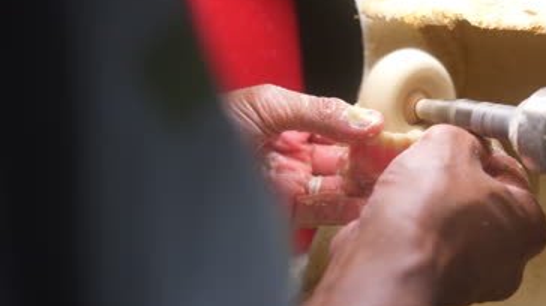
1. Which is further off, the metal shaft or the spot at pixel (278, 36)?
the spot at pixel (278, 36)
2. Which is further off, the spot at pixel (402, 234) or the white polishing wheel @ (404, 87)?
the white polishing wheel @ (404, 87)
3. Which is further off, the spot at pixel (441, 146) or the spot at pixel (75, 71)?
the spot at pixel (441, 146)
